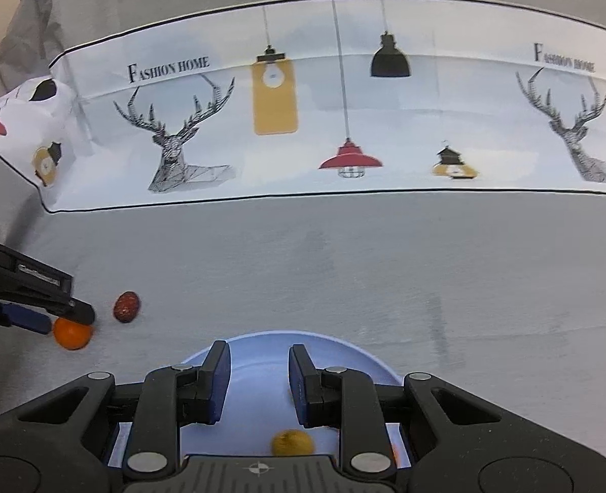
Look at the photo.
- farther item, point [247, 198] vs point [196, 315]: point [247, 198]
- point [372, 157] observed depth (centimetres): 49.3
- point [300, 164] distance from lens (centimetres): 49.8
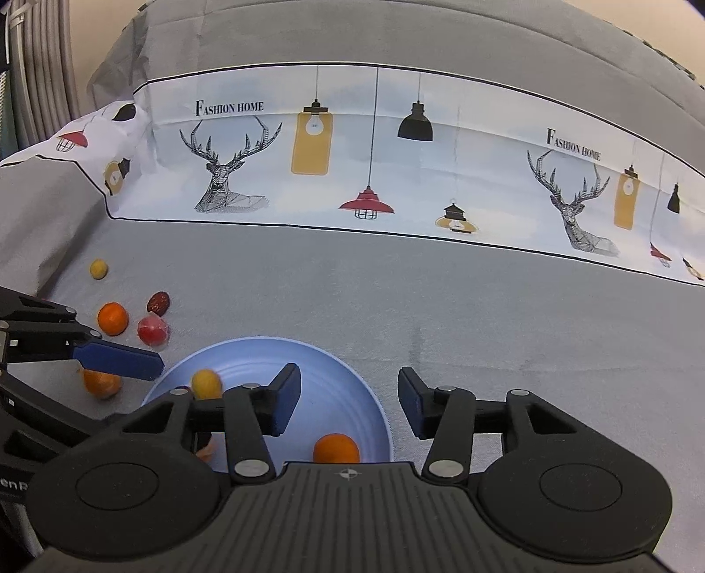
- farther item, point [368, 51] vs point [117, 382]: point [368, 51]
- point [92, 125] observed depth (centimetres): 40.2
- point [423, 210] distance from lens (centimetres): 49.1
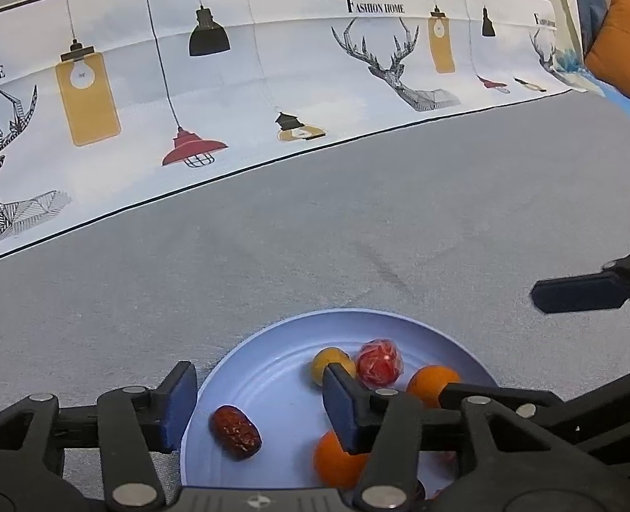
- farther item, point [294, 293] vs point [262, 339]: point [294, 293]
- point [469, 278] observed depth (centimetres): 35.8
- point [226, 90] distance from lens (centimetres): 51.9
